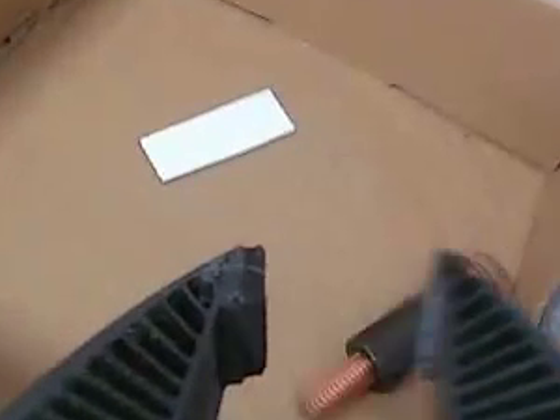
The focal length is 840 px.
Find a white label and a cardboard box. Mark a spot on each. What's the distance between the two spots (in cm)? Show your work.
White label: at (215, 135), depth ≈ 27.6 cm
Cardboard box: at (335, 0), depth ≈ 28.7 cm
Offset across the image ≈ 6.0 cm
Depth offset = 28.7 − 27.6 = 1.1 cm
Total distance = √(offset across the image² + depth offset²) = √(6.0² + 1.1²) = 6.1 cm
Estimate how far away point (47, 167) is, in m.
0.257
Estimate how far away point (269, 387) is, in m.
0.238
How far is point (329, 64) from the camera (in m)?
0.306
